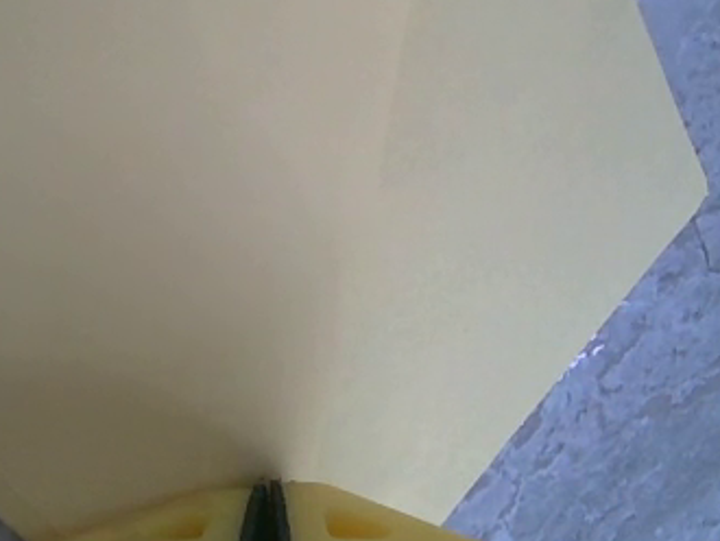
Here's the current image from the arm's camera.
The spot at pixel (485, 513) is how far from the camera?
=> 11.8 centimeters.
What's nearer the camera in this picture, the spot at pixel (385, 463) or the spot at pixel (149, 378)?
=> The spot at pixel (149, 378).
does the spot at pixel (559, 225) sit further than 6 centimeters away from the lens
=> Yes.
